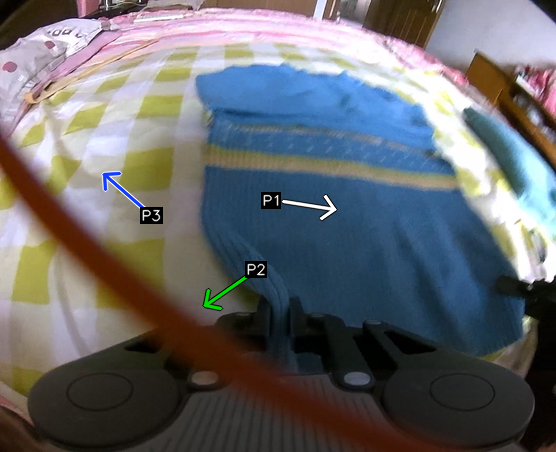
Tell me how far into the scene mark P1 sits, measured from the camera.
It's about 22.9 centimetres away.
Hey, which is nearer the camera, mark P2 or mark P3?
Looks like mark P2.
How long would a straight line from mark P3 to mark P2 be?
Roughly 17.3 centimetres.
